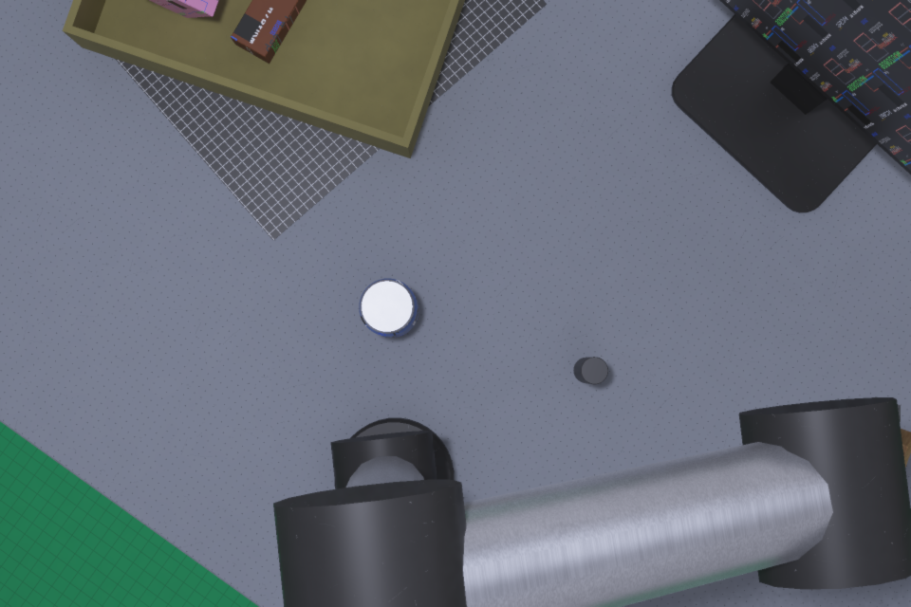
### Between the cylinder @ (590,370) and pixel (366,301), how far is it? Answer in a sentence.
A string stretched from pixel (366,301) to the cylinder @ (590,370) would measure 0.25 meters.

### Report the point-to-point distance between the jar @ (388,307) and pixel (347,464). Answer in a sentence.
From the jar @ (388,307) to pixel (347,464) it is 0.20 meters.

### Of the cylinder @ (590,370) and pixel (164,604), which lies nearer to the camera? Answer in a sentence.
The nearer to the camera, of the cylinder @ (590,370) and pixel (164,604), is the cylinder @ (590,370).

### Distance from pixel (760,400) to pixel (636,206)? Answer in a sentence.
Measured point to point, pixel (636,206) and pixel (760,400) are 0.26 meters apart.

### What distance is the jar @ (388,307) from the camera at? Answer in a sentence.
From the lens, the jar @ (388,307) is about 1.37 meters away.

### How far back from the lens is pixel (760,400)? Answer in a sentence.
From the look of it, pixel (760,400) is 1.46 meters from the camera.

### distance from camera to pixel (817,198)? Answer in a sentence.
The image puts pixel (817,198) at a depth of 1.47 meters.

